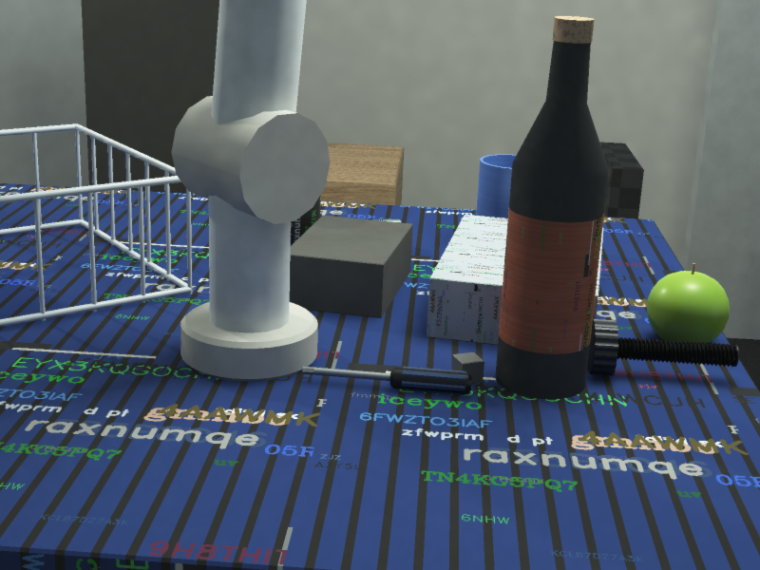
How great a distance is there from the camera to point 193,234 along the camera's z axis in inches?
52.13

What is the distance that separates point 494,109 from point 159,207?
113.08 inches

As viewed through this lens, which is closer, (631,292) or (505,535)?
(505,535)

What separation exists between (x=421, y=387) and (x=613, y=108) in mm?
3203

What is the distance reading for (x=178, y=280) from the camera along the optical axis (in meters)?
1.141

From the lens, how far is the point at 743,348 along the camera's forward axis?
3315 millimetres

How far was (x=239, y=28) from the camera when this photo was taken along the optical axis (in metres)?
0.866

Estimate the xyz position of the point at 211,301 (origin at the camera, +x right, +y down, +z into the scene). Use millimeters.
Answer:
(-142, 14, 950)

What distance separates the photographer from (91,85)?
274.1 centimetres

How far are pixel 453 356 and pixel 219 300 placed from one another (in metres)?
0.201

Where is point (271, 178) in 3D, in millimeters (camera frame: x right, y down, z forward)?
(-85, -84, 882)

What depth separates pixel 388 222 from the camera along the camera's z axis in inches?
47.33

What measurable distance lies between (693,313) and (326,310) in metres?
0.343

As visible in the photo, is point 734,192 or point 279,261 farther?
point 734,192

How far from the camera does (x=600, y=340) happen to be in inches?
37.32

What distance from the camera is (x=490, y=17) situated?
4071 millimetres

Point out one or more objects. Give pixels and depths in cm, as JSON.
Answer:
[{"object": "bolt", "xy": [651, 351], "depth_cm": 95.9}, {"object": "screwdriver", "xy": [408, 378], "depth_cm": 91.5}]

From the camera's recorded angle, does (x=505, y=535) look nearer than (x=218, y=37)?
Yes
